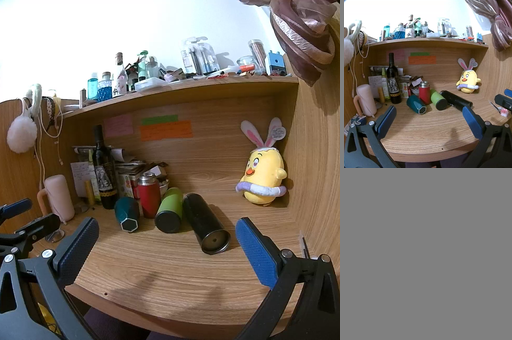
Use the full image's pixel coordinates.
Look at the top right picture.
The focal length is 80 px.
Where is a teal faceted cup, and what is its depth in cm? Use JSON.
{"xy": [416, 105], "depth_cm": 34.3}
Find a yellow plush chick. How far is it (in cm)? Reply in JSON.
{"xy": [467, 82], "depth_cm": 51.6}
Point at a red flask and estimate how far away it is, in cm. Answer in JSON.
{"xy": [424, 94], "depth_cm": 41.6}
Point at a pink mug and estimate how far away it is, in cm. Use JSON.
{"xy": [366, 100], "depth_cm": 26.6}
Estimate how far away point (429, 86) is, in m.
0.420
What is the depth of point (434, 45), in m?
0.469
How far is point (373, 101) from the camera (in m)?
0.317
